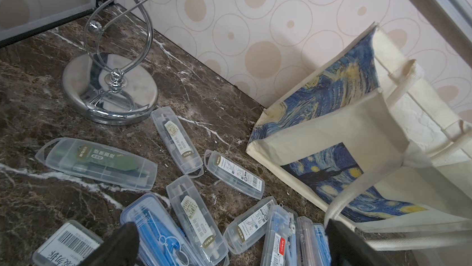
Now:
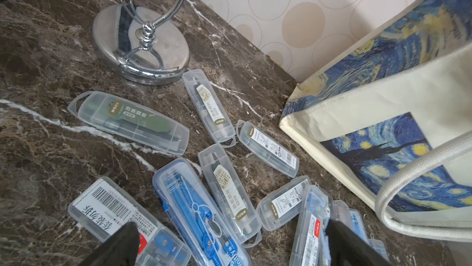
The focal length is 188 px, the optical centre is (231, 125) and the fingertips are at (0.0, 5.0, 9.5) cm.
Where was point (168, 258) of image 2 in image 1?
out of view
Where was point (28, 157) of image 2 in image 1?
out of view
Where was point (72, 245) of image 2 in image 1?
out of view
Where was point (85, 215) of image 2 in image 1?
[50, 260]
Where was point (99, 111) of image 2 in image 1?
[67, 157]
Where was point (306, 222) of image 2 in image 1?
[271, 242]
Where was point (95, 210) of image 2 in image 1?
[60, 255]
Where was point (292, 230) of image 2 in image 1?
[260, 251]
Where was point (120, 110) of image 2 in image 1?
[88, 153]
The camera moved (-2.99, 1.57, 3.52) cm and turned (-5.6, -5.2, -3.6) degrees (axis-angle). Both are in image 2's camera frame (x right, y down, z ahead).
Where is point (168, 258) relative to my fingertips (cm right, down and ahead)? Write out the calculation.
In image 1: out of view, so can't triangulate
Depth by eye ≈ 19.5 cm
Right of the camera ≈ -6.5 cm
Down from the camera ≈ 12.9 cm
From the fingertips = (right, down, depth) - fingertips = (-6.5, 12.9, 19.5) - (0.0, 5.0, 9.5) = (-6.5, 7.9, 10.0) cm
Would closing now pinch that exact spot? no
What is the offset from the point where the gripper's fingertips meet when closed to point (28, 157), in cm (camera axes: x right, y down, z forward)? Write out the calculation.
In image 1: out of view, so can't triangulate
Depth by eye ≈ 18.5 cm
Right of the camera ≈ -20.0 cm
Down from the camera ≈ 2.9 cm
From the fingertips = (right, down, depth) - fingertips = (-20.0, 2.9, 18.5) - (0.0, 5.0, 9.5) = (-20.0, -2.1, 9.0) cm
Would closing now pinch that exact spot? no
